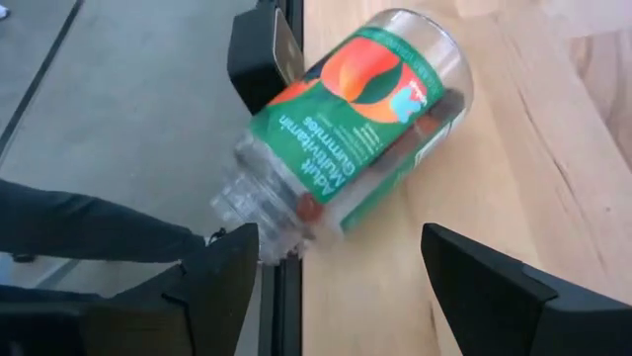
The green label at column 345, row 129: does the gripper go up or down in its camera picture to point straight at it? Answer in a sentence.
For pointing at the green label at column 345, row 129, the required shift in the wrist image is up.
